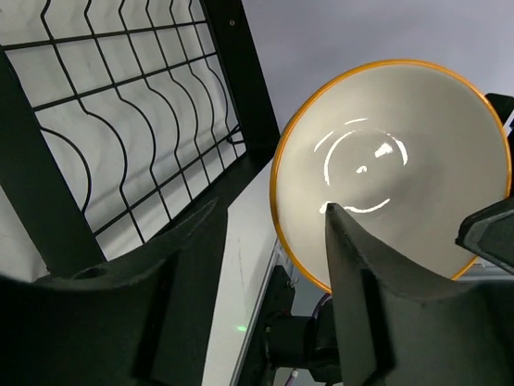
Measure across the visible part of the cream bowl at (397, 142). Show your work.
Real size ≈ 10.9 cm
Edges: (270, 185), (510, 160)
Apparent size = √((510 - 270)² + (185 - 160)²) = 241 px
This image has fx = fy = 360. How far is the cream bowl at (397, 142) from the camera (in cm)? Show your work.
Distance = focal length · real size / apparent size = 360 · 10.9 / 241 = 16.3 cm
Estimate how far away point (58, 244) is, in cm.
19.9
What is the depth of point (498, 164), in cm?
16.4
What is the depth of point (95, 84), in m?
0.27
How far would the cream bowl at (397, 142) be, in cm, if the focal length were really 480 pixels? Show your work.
Distance = focal length · real size / apparent size = 480 · 10.9 / 241 = 21.7 cm
